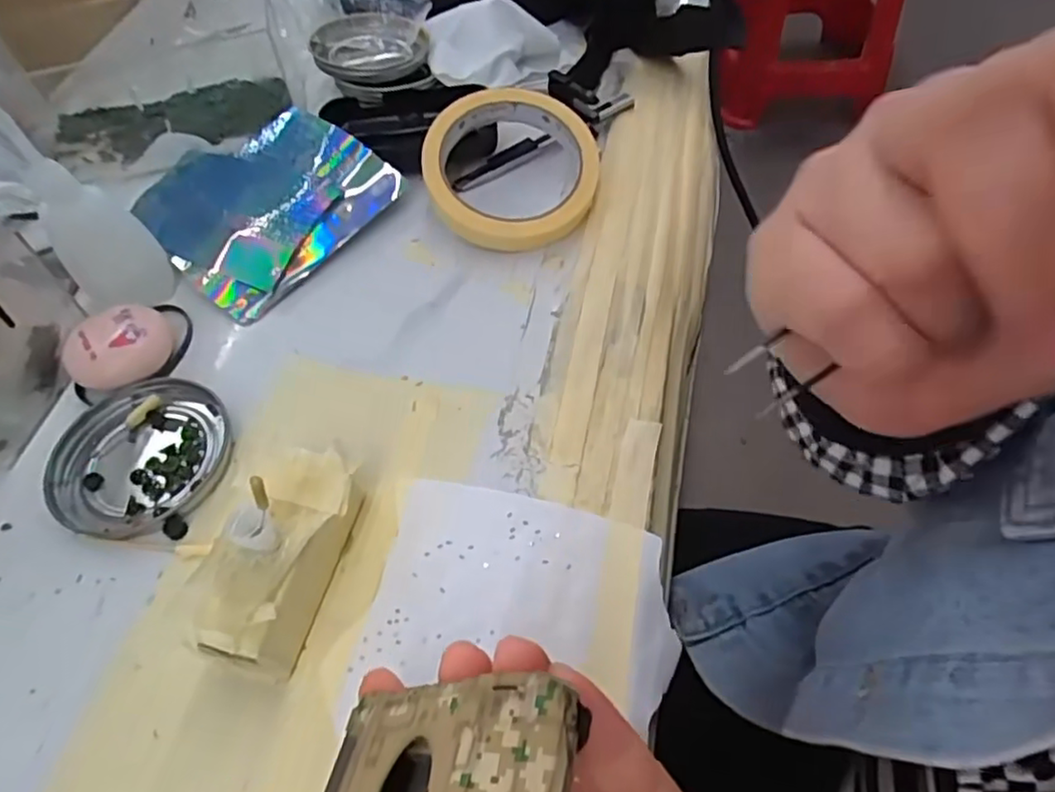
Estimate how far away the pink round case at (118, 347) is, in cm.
32.7
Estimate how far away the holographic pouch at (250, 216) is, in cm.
38.4
